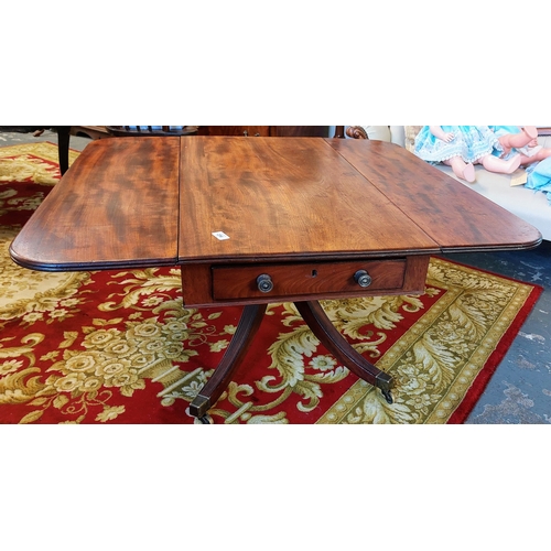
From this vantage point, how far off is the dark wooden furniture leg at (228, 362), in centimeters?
170.7 cm

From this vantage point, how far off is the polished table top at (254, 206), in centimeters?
151.2 cm

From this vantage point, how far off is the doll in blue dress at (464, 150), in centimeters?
244.2 cm

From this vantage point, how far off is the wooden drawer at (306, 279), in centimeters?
141.1 cm

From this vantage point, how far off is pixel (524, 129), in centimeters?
240.8 cm

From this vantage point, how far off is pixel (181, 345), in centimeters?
190.3 cm

